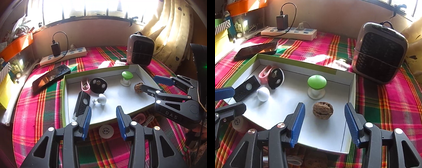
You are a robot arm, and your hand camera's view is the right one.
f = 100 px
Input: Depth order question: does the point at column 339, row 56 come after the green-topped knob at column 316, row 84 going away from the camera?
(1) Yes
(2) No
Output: 1
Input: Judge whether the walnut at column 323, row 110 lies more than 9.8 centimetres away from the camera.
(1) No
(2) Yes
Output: 2
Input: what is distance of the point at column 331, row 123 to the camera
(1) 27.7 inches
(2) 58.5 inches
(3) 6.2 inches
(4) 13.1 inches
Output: 3
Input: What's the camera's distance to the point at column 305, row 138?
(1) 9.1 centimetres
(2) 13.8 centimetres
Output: 2
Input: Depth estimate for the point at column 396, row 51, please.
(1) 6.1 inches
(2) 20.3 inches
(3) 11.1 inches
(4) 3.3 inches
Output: 1
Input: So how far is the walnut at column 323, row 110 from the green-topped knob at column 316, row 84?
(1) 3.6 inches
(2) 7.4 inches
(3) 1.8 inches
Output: 3
